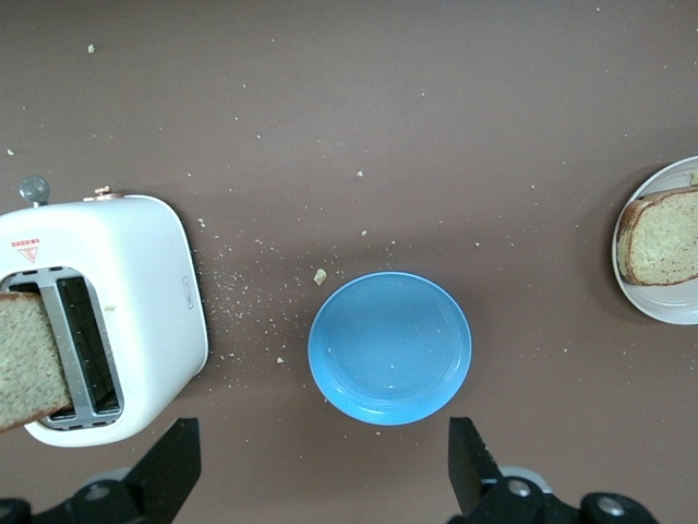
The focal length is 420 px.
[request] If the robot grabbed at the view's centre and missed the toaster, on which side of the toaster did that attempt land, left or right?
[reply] right
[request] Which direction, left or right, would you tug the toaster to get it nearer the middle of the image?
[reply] right
